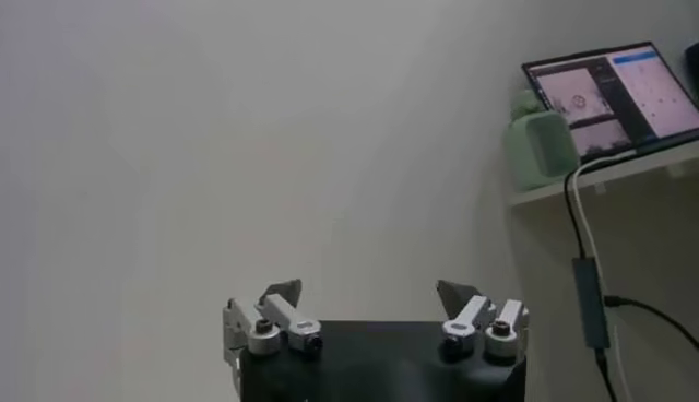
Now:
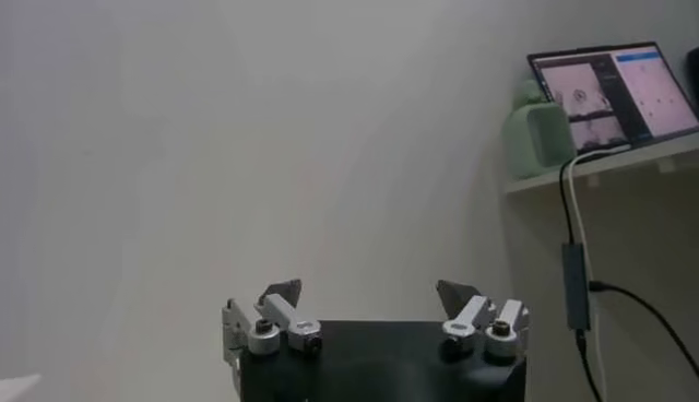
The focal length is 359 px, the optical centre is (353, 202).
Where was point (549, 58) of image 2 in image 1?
[545, 65]
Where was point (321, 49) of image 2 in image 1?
[313, 73]
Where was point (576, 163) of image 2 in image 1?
[580, 173]
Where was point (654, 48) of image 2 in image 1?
[651, 48]
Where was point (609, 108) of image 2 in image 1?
[610, 112]
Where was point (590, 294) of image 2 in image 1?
[606, 309]
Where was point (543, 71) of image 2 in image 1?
[539, 79]
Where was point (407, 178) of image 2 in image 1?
[408, 197]
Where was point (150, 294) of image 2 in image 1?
[149, 334]
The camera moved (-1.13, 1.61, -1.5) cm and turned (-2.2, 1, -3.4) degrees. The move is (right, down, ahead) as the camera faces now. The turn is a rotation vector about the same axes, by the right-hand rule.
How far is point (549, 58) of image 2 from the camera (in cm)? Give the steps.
In image 1: (545, 65)
Lens distortion: small
With the camera's turn undone = (545, 65) rotated by (2.2, -1, 3.4) degrees = (548, 62)
Parallax in y = 62 − 58 = 4 px, too small to triangulate
Depth by eye ≈ 77.0 cm
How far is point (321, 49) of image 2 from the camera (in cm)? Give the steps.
In image 1: (313, 73)
Lens distortion: small
With the camera's turn undone = (313, 73) rotated by (2.2, -1, 3.4) degrees = (314, 55)
Parallax in x = 314 − 321 = -7 px, too small to triangulate
Depth by eye ≈ 66.7 cm
